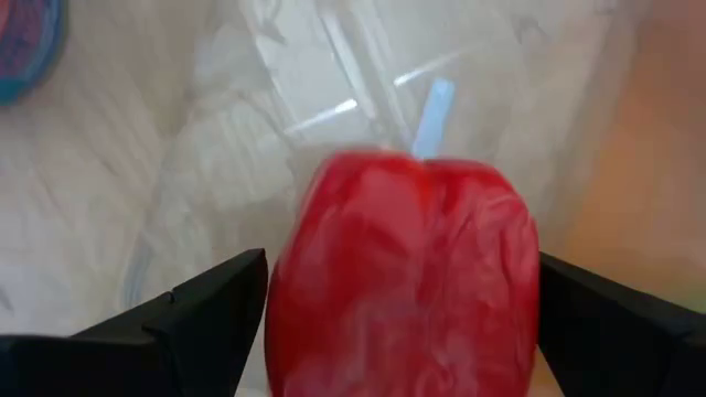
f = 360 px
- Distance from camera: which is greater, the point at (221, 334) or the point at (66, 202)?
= point at (66, 202)
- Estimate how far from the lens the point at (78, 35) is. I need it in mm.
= 133
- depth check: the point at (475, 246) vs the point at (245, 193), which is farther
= point at (245, 193)
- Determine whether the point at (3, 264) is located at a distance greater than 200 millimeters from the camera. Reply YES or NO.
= NO
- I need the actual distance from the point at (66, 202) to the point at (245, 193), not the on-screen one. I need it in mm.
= 69
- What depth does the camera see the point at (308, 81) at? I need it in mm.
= 141
